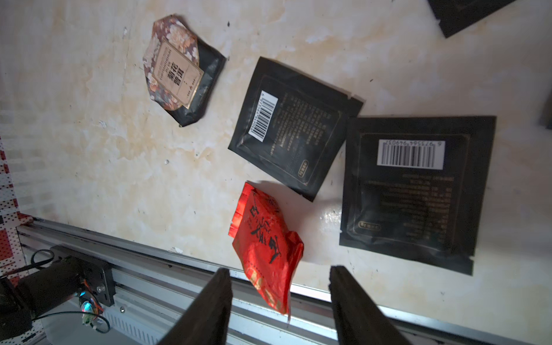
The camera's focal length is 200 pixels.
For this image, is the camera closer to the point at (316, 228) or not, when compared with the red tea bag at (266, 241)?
nope
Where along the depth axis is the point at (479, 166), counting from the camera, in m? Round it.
about 0.12 m
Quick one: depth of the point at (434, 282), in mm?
about 137 mm
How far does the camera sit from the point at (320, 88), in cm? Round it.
about 15 cm
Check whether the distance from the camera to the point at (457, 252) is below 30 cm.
yep
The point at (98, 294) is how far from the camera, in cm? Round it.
about 32 cm
